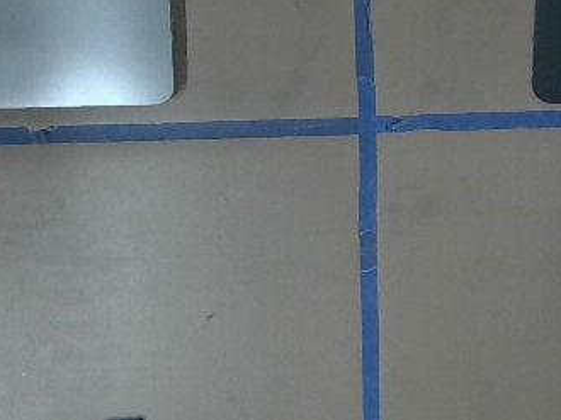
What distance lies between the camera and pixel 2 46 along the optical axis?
43.2cm

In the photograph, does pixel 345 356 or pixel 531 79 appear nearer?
pixel 531 79

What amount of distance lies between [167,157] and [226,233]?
2.19 inches

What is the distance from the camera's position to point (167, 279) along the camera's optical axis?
46.8 cm

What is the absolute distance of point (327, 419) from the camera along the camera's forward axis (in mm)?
483

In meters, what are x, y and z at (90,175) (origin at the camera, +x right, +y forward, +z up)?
(-0.108, 0.455, 0.020)

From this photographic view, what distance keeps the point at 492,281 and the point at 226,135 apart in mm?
176

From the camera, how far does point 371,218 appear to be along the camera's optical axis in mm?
453

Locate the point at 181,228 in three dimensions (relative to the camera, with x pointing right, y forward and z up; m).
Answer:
(-0.057, 0.460, -0.010)

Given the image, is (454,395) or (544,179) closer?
(544,179)

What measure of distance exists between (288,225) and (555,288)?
161mm

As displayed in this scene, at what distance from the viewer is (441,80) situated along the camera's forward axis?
1.418 feet

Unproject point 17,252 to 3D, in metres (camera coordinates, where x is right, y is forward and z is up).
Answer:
(-0.151, 0.468, -0.024)

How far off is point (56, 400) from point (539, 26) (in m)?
0.356

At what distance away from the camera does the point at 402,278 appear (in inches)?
18.13

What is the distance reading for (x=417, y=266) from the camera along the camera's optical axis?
0.458m

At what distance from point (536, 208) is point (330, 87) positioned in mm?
138

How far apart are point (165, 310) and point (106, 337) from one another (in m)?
0.039

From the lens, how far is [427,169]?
0.445 metres

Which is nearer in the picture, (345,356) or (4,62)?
(4,62)

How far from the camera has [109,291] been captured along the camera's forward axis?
471mm
